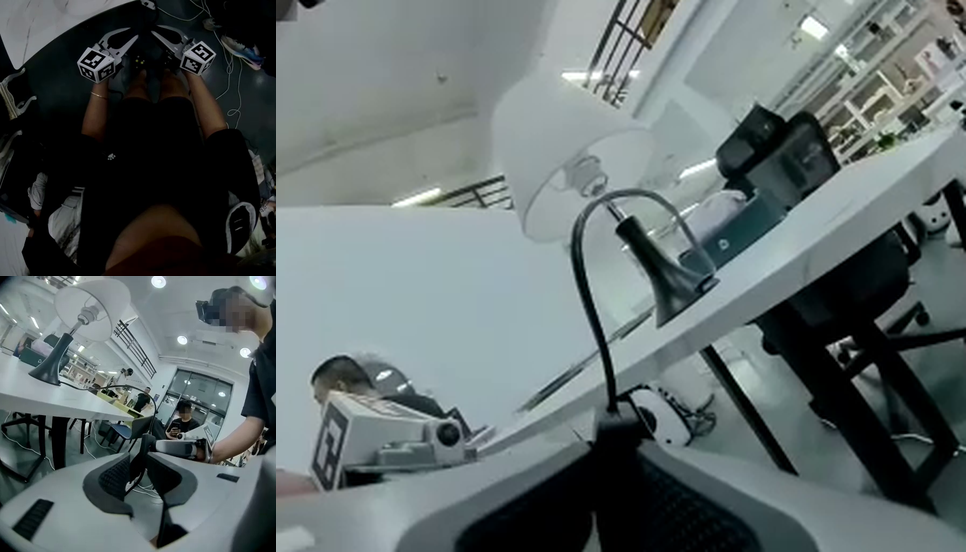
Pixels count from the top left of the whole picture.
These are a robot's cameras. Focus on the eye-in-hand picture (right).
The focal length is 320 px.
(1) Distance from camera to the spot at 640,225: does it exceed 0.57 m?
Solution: no
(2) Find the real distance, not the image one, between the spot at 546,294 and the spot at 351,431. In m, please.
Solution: About 2.28 m apart.
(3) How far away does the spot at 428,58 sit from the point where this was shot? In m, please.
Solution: Maybe 3.65 m.
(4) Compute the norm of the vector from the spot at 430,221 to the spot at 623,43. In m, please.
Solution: It comes to 3.05 m.
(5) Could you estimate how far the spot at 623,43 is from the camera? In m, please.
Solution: 3.47 m or so.
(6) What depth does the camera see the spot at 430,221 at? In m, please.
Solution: Approximately 2.29 m.
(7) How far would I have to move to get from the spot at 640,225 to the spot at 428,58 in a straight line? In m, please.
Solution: I get 5.15 m.
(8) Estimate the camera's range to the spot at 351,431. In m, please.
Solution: Estimated at 0.14 m.
